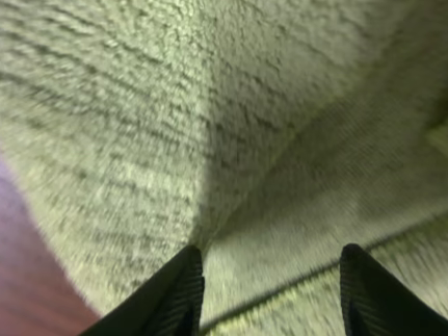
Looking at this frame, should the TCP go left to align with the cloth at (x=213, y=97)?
Yes.
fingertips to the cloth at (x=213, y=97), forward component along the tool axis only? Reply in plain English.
The fingertips would come level with the cloth at (x=213, y=97) after a forward move of 0.6 cm.
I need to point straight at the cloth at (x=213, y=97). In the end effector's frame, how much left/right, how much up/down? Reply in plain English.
In the tool frame, pointing the fingers straight at the cloth at (x=213, y=97) calls for a shift of 1.3 cm left and 4.9 cm up.
